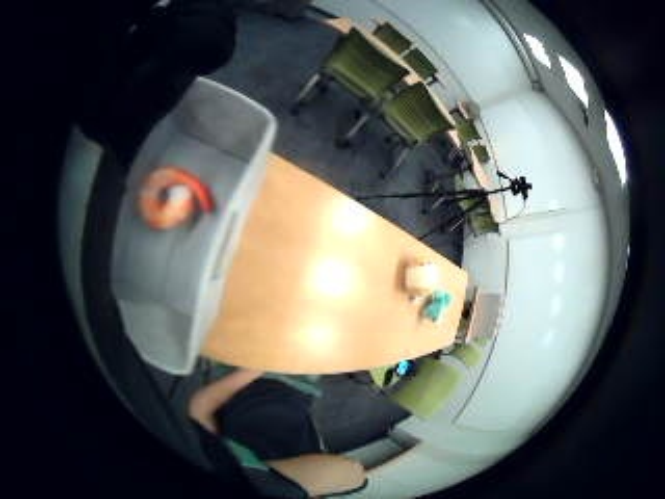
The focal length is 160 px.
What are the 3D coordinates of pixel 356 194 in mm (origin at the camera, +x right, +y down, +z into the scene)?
(162, -396, 1319)

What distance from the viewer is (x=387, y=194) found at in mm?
1518

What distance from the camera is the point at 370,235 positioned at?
41.0cm

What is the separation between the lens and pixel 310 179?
331 mm

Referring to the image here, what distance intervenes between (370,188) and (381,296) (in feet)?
3.93

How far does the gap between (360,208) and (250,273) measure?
293mm

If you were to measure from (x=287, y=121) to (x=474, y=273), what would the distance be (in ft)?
11.46

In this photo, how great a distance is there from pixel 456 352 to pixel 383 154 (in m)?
2.20

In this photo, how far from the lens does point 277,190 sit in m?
0.30

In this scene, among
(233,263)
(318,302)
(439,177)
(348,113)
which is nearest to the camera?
(233,263)

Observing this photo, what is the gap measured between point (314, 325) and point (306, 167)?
3.630 ft

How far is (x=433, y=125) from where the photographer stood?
2.781 feet

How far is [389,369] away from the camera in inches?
33.53

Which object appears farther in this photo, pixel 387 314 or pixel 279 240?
pixel 387 314

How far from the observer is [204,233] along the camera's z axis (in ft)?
0.66

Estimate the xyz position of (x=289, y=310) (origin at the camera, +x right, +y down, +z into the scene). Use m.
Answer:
(-0.097, 0.144, 0.296)

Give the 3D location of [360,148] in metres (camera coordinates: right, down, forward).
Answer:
(0.226, -0.905, 1.404)

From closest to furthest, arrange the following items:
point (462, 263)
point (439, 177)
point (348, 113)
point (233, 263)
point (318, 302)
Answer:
point (233, 263) → point (318, 302) → point (348, 113) → point (439, 177) → point (462, 263)

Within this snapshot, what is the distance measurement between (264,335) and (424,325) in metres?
0.59

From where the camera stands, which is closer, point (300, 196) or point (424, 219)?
point (300, 196)

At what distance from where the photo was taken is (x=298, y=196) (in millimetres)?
317

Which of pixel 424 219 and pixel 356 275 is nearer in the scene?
pixel 356 275

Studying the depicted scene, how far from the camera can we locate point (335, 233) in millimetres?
357
